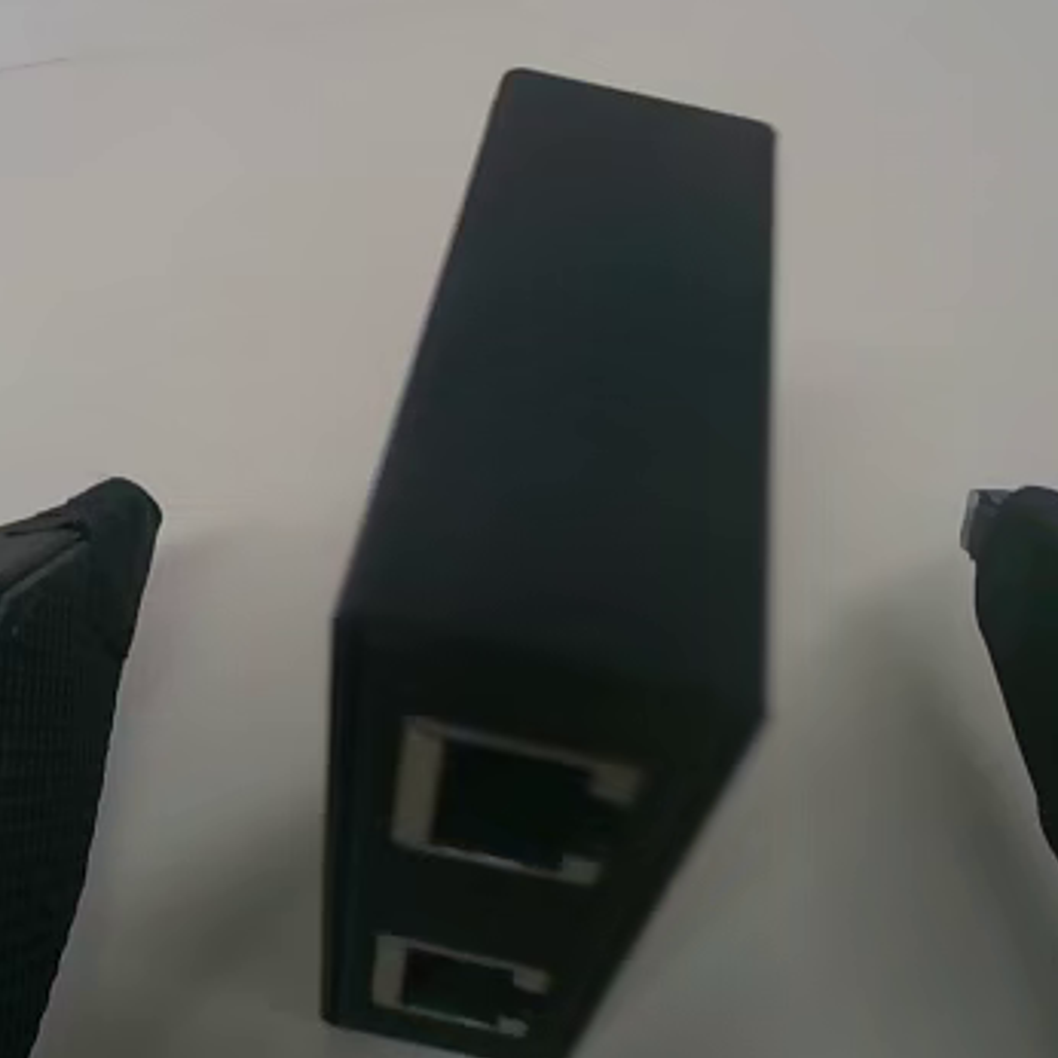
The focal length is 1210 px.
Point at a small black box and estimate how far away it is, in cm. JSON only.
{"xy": [567, 579], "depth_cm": 6.1}
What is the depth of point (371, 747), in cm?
6.5
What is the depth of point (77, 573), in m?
0.08
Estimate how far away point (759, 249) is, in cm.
8.2
